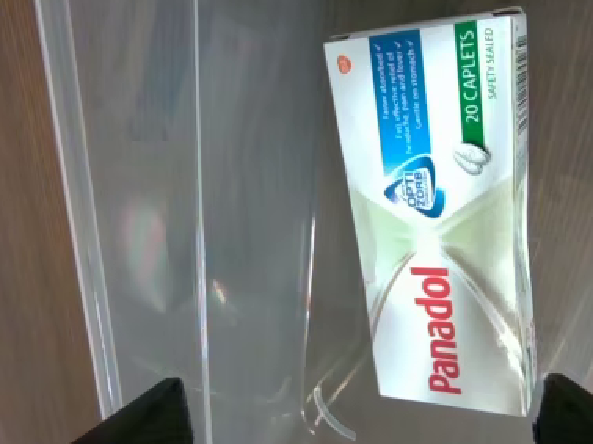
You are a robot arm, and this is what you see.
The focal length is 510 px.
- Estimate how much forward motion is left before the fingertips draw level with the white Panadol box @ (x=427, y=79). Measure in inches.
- Still 2.4 in.
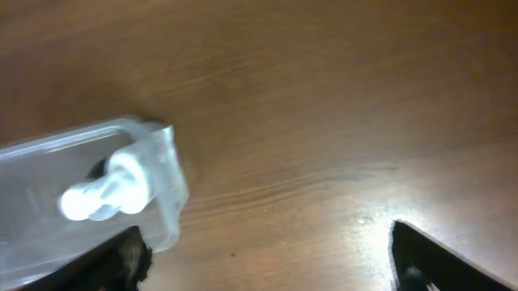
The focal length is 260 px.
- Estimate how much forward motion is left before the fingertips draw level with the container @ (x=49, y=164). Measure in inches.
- Still 8.9 in.
